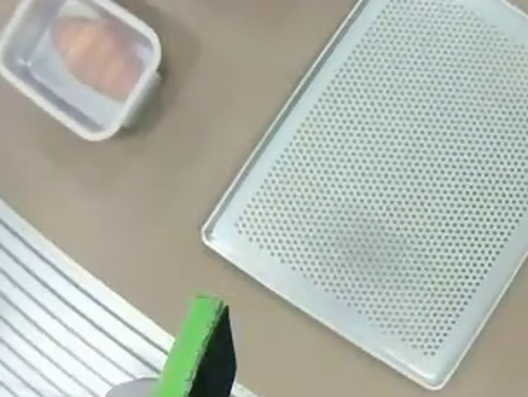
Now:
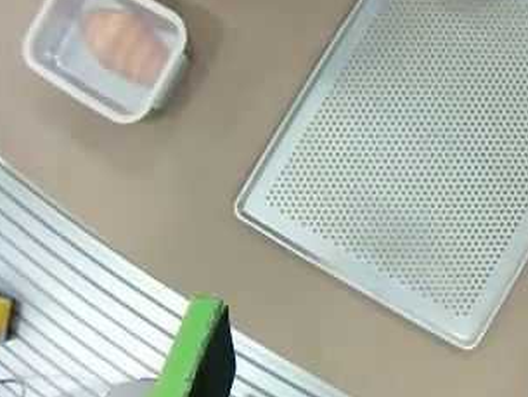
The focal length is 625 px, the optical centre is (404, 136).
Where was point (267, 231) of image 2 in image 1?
[234, 259]
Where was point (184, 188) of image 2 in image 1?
[152, 208]
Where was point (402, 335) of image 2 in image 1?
[368, 371]
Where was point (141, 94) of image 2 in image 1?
[112, 110]
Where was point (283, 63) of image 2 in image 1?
[259, 86]
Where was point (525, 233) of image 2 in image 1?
[499, 274]
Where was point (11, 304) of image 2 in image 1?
out of view
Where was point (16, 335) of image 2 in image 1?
out of view
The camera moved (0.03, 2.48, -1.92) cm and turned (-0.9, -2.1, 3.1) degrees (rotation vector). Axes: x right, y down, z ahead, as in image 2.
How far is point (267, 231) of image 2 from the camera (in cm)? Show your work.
Match in image 1: (234, 259)
Lens distortion: too large to triangulate
Estimated depth ~ 66.9 cm
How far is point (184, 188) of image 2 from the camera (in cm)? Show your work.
Match in image 1: (152, 208)
Lens distortion: too large to triangulate
Estimated depth ~ 67.8 cm
